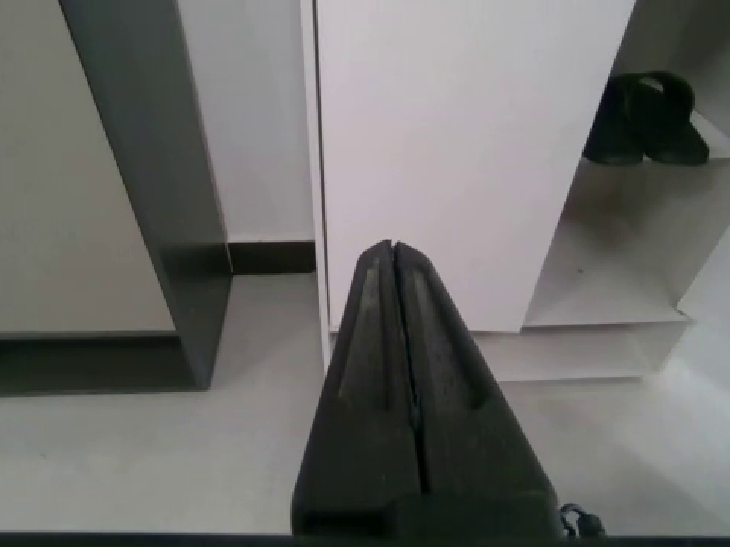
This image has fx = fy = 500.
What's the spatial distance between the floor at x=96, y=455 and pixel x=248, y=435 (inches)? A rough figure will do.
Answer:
Roughly 8 in in a straight line.
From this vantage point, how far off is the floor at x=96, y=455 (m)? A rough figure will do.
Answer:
Around 0.63 m.
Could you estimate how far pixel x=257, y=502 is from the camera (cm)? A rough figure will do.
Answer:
Pixel x=257, y=502 sits about 60 cm away.
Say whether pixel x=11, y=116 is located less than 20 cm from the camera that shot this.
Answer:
no
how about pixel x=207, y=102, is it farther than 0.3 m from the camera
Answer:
yes
